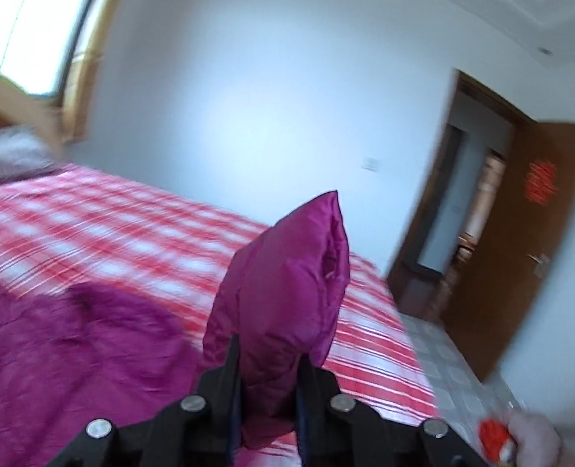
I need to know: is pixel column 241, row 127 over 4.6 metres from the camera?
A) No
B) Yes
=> A)
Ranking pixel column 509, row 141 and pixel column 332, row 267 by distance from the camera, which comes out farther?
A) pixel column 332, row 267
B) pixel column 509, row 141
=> B)
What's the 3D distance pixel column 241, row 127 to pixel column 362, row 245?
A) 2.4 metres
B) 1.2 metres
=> B)
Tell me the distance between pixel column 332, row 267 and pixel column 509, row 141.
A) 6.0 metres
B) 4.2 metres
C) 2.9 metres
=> C)
